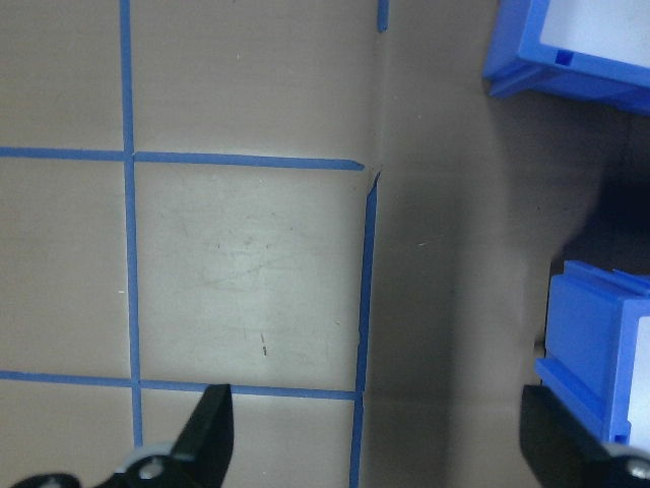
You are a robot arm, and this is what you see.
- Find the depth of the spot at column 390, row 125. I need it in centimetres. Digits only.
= 44.6
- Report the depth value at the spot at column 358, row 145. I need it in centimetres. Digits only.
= 45.0
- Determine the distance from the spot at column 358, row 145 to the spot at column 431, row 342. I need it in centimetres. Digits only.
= 21.0
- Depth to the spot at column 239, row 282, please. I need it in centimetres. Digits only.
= 47.8
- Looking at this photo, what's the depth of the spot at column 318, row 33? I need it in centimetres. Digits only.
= 43.5
